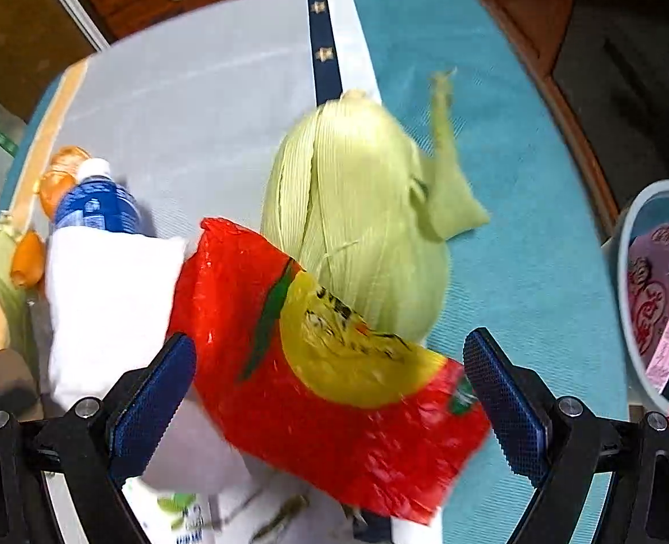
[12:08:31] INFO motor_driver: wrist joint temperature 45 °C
Input: Can you tell how far the corn husk at pixel x=363, y=225 is from the camera? No need to be exact.
Output: It's 16 centimetres away.
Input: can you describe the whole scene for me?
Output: a table covered in grey and teal cloth, with a dark stripe dotted with stars, holds a bunch of items including a red plastic packet, a pale green husk, a white cloth and a blue bottle. two black gripper fingers with blue pads come in from the bottom, and a light-coloured bin with pink things in it sits off to the right.
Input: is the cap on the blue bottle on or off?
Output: it's on
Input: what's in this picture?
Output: a gripper reaches toward a shiny red and yellow plastic packet on a table, with something wrapped in pale green husk behind it and a white cloth and blue bottle to the left.
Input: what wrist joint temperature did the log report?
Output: the log reported a wrist joint temperature of 45 °c.
Input: For this image, determine the depth of pixel x=198, y=35. No need to be exact.
Output: 29 centimetres, roughly.
Input: What is the depth value of pixel x=248, y=206? No need to be exact.
Output: The camera is 22 centimetres from pixel x=248, y=206.
Input: Does the point at pixel x=105, y=305 lie beyond 7.3 centimetres of the camera? (Y/N)
Output: Y.
